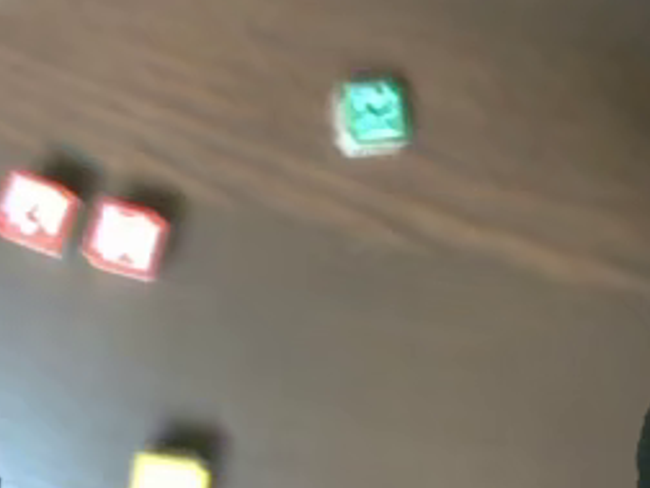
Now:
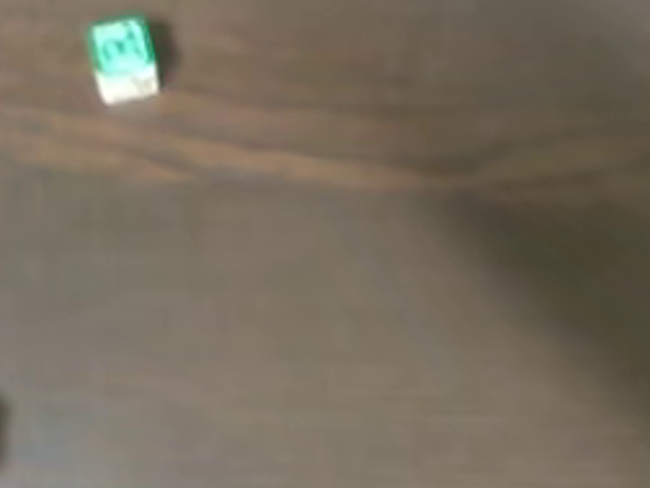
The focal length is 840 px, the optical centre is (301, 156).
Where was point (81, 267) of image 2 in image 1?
[305, 318]
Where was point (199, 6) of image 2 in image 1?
[440, 62]
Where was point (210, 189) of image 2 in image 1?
[430, 259]
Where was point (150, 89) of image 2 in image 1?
[390, 152]
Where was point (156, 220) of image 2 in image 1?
[377, 282]
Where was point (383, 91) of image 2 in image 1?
[603, 181]
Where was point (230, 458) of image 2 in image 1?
out of view
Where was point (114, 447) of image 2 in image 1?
out of view
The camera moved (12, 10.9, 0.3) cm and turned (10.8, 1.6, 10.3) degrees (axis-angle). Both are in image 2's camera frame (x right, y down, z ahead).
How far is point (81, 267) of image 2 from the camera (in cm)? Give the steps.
Same point in image 1: (305, 318)
Lens distortion: small
Without the rotation = (305, 318) rotated by (-10.8, -1.6, -10.3) degrees = (326, 488)
Parallax in x = 326 - 81 = 245 px
Pixels from centre = 326 - 301 = 25 px
Depth = (focal length * move right - pixels from centre * move ahead) / parallax = (840 * 12 - 25 * 0.3) / 245 = (10080 - 7.5) / 245 = 10072.5 / 245 = 41.1 cm
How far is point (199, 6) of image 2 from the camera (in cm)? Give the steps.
Same point in image 1: (440, 62)
Lens distortion: small
Without the rotation = (440, 62) rotated by (-10.8, -1.6, -10.3) degrees = (411, 199)
Parallax in x = 411 - 199 = 212 px
Pixels from centre = 411 - 301 = 110 px
Depth = (focal length * move right - pixels from centre * move ahead) / parallax = (840 * 12 - 110 * 0.3) / 212 = (10080 - 33) / 212 = 10047 / 212 = 47.4 cm
